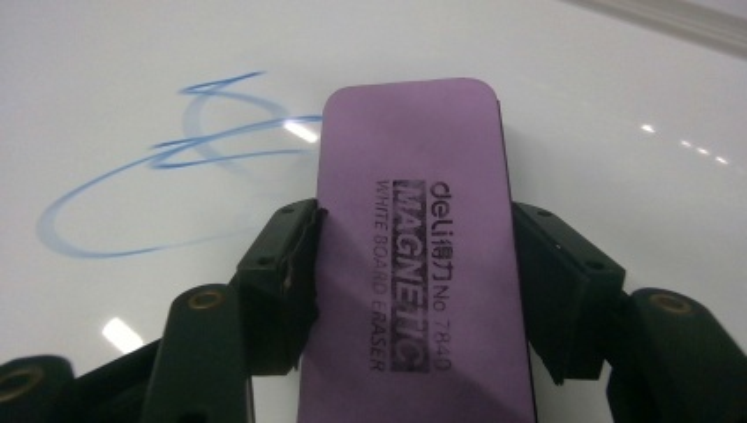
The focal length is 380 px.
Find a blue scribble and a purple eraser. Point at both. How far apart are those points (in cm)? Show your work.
Blue scribble: pixel (198, 141), depth ~ 14.6 cm
Purple eraser: pixel (416, 356), depth ~ 7.8 cm
Gap across the image ~ 9.4 cm
Depth gap = 14.6 - 7.8 = 6.8 cm
Total distance = sqrt(gap across the image**2 + depth gap**2) = sqrt(9.4**2 + 6.8**2) = 11.6 cm
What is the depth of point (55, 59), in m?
0.17
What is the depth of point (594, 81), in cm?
14.2
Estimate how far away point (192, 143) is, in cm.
14.6
